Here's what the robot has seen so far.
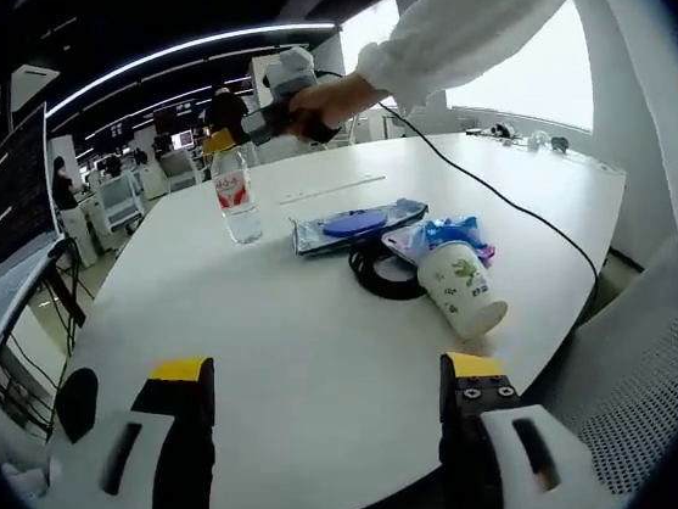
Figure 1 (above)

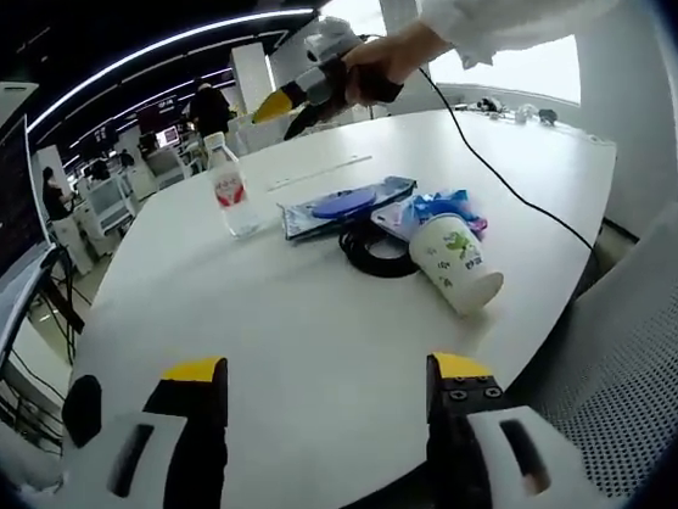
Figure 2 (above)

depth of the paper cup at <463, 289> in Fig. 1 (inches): 8
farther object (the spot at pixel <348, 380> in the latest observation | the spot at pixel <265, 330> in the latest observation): spot at pixel <265, 330> in the latest observation
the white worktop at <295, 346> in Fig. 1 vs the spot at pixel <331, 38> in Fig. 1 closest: white worktop at <295, 346> in Fig. 1
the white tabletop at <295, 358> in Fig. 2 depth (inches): 8
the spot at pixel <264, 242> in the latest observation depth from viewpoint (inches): 15
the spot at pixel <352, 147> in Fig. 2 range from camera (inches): 30
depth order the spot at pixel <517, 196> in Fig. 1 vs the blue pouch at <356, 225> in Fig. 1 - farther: spot at pixel <517, 196> in Fig. 1
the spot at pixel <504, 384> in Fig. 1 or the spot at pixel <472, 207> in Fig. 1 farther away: spot at pixel <472, 207> in Fig. 1
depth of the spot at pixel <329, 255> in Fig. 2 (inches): 13
